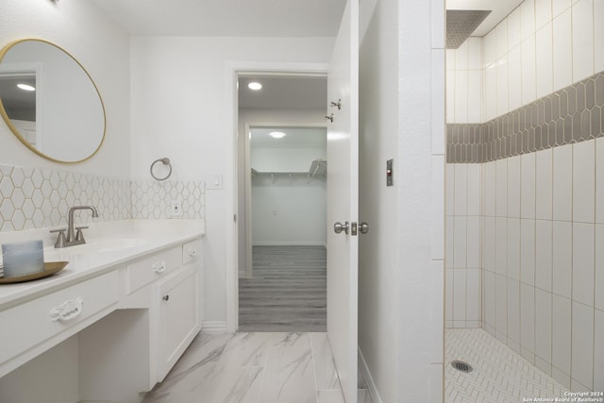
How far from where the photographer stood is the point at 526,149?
63.8 inches

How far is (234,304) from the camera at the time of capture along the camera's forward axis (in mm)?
2020

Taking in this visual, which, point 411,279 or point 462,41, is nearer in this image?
point 411,279

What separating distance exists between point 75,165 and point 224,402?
1.59 metres

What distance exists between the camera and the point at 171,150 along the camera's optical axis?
2021mm

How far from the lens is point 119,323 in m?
1.26

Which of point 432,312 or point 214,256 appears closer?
point 432,312

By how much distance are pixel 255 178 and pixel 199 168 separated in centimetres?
456

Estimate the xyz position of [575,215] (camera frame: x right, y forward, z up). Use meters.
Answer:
(1.42, 1.32, -0.07)

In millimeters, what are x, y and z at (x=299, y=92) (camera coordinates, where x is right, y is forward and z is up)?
(-29, 3107, 1324)

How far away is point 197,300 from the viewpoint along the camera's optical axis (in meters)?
1.88

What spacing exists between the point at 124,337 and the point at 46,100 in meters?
1.30

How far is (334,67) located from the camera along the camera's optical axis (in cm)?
156

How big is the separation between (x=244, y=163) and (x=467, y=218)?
8.66 feet

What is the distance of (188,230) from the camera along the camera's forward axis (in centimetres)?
198

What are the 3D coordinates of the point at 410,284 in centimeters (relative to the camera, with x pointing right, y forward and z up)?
(40, 95, -31)

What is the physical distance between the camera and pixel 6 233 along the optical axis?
3.74 feet

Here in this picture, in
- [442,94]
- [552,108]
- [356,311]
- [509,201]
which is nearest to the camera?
[442,94]

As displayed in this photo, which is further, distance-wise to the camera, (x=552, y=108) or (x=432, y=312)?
(x=552, y=108)

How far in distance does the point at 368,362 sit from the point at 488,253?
127 cm

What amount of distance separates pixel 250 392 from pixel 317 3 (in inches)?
93.8

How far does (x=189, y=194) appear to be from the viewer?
6.61 ft

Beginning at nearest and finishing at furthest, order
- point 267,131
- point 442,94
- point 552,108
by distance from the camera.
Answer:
point 442,94, point 552,108, point 267,131
